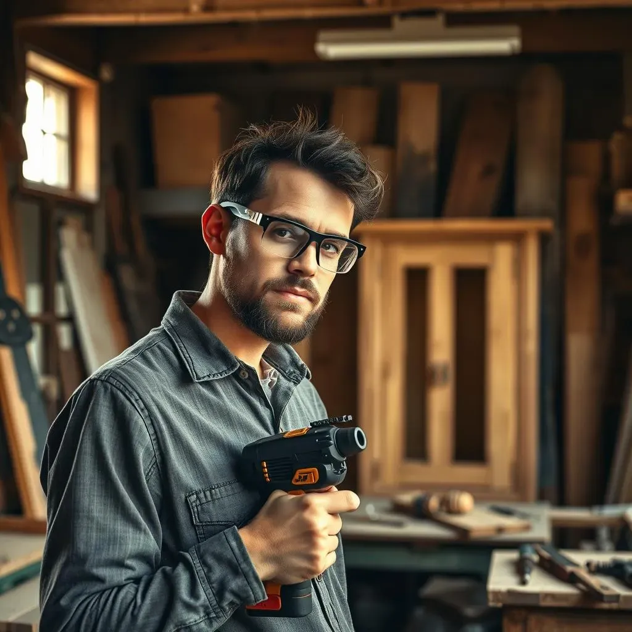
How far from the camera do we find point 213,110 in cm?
555

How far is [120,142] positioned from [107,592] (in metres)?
4.68

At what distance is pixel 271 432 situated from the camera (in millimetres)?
1604

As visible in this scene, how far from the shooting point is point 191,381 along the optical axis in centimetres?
149

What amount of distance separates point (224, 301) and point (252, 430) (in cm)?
26

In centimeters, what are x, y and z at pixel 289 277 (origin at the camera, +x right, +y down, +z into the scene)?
(-5, -7, 155)

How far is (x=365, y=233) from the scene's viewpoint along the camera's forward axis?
4.95m

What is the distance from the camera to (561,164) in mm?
5625

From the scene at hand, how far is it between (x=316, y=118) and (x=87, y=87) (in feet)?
13.1

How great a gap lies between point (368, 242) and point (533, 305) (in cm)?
101

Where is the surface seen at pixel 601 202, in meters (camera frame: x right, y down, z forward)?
(1.85, -0.73, 5.49)

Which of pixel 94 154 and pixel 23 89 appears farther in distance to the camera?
pixel 94 154

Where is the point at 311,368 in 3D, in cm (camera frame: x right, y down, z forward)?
(-3, 36, 574)

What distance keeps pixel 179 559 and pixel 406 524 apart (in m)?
3.06

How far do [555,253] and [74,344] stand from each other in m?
3.09

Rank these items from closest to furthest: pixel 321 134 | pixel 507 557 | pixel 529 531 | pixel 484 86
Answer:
pixel 321 134 < pixel 507 557 < pixel 529 531 < pixel 484 86

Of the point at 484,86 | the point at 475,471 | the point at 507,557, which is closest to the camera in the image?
the point at 507,557

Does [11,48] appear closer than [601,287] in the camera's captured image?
Yes

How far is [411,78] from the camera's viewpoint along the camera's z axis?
19.5 ft

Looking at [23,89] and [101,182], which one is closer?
[23,89]

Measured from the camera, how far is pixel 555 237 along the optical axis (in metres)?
5.54

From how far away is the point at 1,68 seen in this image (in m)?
4.23

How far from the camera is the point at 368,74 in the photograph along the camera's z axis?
598cm
